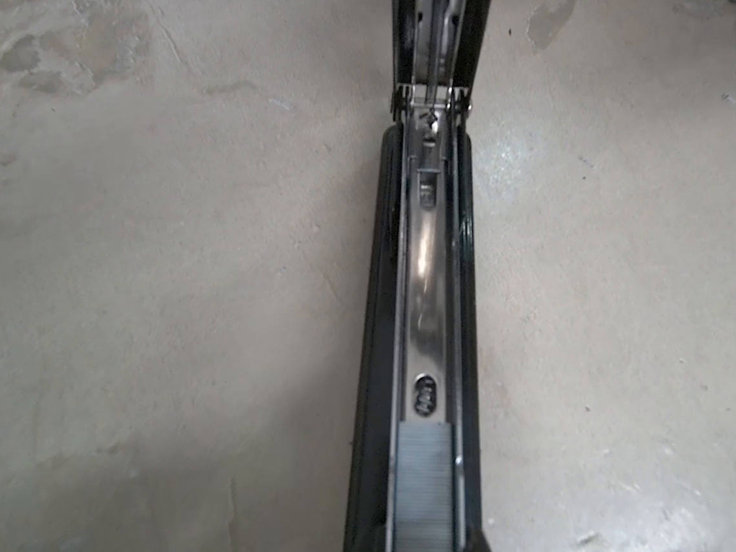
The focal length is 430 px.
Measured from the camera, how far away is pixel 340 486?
12.8 centimetres

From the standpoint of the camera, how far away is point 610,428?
0.133 m

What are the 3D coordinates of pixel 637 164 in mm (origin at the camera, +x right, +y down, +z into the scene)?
(108, -42, 164)

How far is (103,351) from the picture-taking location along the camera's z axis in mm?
140

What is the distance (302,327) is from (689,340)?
0.137 meters

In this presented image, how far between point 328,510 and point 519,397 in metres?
0.068

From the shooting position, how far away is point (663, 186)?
161 millimetres

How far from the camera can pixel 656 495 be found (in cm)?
12.7

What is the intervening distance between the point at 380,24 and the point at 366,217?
0.260 ft

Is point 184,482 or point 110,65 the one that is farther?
point 110,65

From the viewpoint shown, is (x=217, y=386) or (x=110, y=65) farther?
(x=110, y=65)

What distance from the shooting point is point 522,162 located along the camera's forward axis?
0.163 meters

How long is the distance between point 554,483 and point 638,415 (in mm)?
38

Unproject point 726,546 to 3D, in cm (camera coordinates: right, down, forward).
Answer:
(11.6, 8.2, 12.2)

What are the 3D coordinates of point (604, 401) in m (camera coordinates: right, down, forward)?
(0.080, 0.040, 0.136)

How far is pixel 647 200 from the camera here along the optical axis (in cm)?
15.9

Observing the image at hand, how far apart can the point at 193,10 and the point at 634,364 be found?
20.3 cm

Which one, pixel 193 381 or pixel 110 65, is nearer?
pixel 193 381

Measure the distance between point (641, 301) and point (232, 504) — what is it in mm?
150

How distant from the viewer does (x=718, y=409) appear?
13.5 cm

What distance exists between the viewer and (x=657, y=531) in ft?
0.405
